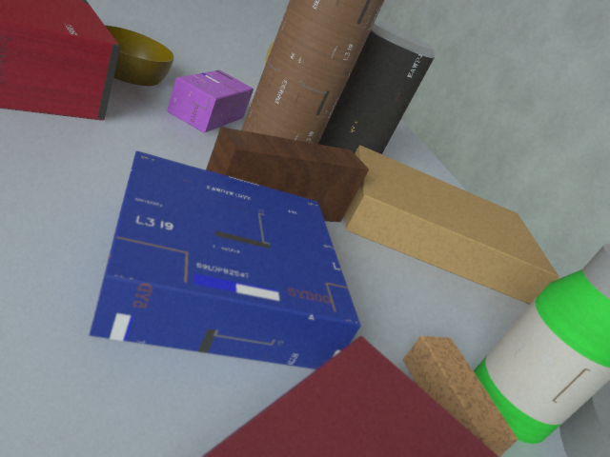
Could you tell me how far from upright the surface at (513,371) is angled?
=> 0°.
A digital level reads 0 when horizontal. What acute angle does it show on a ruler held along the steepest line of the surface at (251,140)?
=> 0°.
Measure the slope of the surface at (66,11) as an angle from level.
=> 0°.
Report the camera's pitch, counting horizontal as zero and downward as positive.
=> 29°.
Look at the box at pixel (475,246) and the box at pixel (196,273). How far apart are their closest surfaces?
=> 4.7 centimetres.
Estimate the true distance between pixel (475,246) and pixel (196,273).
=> 20.5 centimetres.
